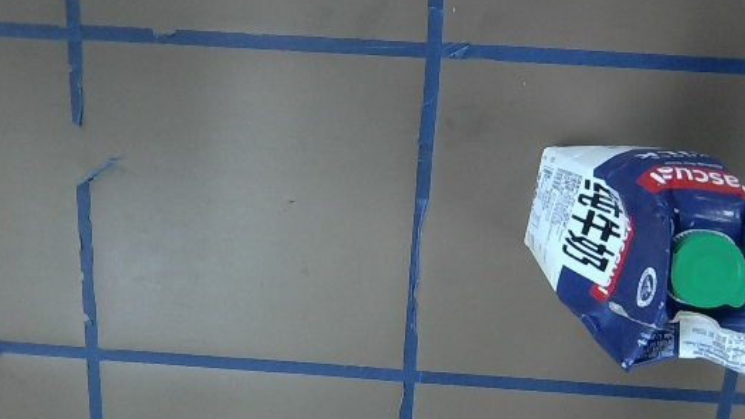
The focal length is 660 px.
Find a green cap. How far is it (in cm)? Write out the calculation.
Pixel: (711, 276)
Edges: (714, 232), (714, 306)
Apparent size = 306 - 232 = 74 px
Real size ≈ 3.0 cm
Depth = focal length × real size / apparent size = 660 × 3.0 / 74 = 26.8 cm
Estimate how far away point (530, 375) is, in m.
0.488
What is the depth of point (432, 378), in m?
0.493
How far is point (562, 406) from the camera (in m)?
0.493
